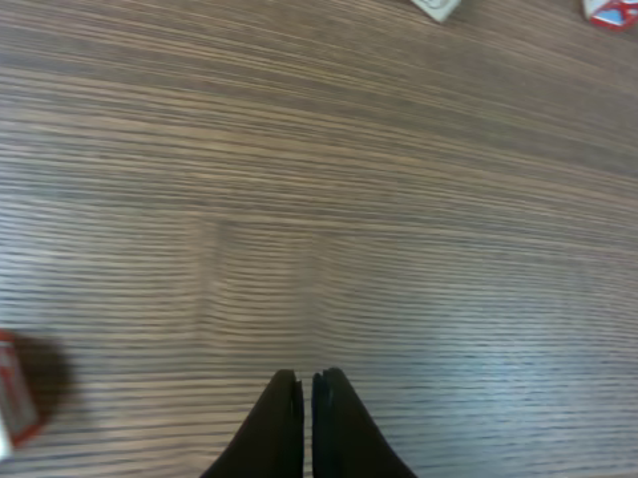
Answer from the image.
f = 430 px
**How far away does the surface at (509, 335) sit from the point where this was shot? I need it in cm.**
17.5

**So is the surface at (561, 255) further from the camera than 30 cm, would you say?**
No.

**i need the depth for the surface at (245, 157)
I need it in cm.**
15.2

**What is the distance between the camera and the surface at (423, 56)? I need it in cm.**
19.3

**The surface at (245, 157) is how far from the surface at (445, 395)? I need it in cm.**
11.3

